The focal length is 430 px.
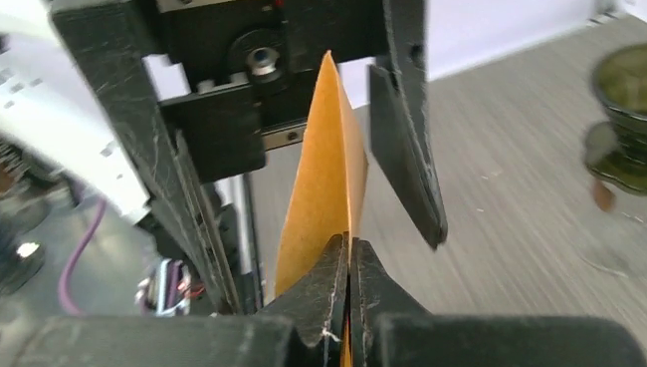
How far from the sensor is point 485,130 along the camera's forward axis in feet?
2.028

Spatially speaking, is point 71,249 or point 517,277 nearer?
point 517,277

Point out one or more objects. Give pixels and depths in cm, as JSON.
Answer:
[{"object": "filter", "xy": [327, 178], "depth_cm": 12.1}]

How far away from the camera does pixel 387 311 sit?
0.082 metres

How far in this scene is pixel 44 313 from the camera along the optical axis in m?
0.616

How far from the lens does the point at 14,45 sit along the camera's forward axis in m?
0.431

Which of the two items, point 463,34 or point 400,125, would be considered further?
point 463,34

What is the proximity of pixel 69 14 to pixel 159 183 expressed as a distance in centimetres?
6.2

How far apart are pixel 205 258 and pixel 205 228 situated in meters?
0.011

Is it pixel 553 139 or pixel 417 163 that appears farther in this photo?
pixel 553 139

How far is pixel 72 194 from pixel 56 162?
38.9cm

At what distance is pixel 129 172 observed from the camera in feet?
1.479

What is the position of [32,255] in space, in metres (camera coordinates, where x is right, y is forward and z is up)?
(-0.442, 0.684, -0.111)

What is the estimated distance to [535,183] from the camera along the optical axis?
1.725 ft

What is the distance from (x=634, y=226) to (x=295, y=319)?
50.5 centimetres

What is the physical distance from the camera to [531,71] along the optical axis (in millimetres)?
682

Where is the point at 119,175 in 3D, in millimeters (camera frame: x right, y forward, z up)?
(-203, 448, 8)

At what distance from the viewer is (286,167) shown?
692 millimetres
